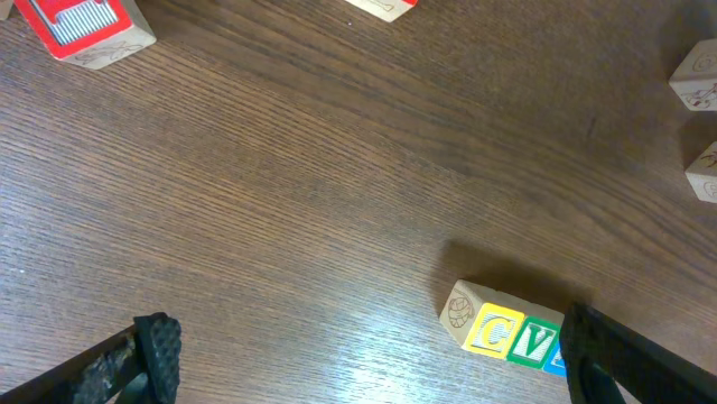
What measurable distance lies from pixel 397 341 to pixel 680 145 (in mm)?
229

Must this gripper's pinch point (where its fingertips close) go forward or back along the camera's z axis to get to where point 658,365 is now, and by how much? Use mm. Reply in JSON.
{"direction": "back", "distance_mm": 33}

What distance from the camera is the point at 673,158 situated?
0.794 ft

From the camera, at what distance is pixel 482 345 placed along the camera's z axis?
20.2 cm

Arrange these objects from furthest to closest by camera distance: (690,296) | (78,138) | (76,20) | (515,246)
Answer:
(690,296) > (515,246) > (78,138) > (76,20)

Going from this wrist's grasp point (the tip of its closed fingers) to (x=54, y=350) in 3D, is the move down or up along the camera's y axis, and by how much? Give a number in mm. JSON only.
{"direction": "down", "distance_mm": 39}

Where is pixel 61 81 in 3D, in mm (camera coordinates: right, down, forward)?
(-127, -52, 153)

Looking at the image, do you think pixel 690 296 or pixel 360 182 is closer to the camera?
pixel 360 182

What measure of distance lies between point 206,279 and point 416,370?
0.463 ft

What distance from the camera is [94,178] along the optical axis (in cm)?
16.5

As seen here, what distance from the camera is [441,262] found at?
218 millimetres

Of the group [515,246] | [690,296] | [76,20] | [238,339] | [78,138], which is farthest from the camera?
[690,296]

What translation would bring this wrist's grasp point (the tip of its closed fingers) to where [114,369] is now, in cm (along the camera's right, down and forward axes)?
(-4.6, -0.2, -2.7)

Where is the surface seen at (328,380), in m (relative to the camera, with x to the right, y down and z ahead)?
(-0.018, 0.107, 0.219)

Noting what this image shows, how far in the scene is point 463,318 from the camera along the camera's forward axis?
0.676 feet

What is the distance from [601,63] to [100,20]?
250 mm

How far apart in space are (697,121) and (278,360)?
309 mm

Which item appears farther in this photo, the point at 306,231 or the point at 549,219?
the point at 549,219

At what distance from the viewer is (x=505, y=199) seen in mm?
218

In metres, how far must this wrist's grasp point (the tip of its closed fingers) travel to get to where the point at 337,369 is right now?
0.140

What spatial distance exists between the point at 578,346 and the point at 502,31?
170mm

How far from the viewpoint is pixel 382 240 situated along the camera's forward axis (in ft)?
0.673

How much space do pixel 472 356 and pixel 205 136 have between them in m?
0.211

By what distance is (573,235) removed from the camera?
236mm

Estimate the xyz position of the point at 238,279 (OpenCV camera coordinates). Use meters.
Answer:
(-0.064, 0.040, 0.191)

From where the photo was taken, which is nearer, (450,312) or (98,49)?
(98,49)

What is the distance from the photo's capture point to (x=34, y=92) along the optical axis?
15.2 centimetres
